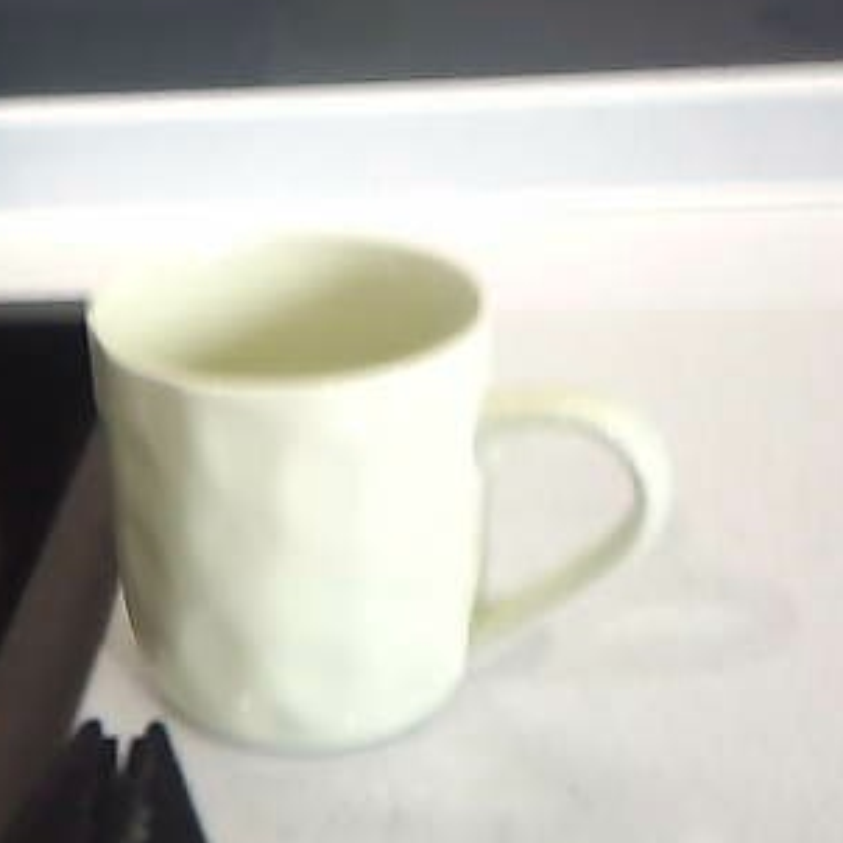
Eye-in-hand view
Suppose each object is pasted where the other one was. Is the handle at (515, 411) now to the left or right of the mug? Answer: Left.
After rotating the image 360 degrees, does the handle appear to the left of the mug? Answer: No.
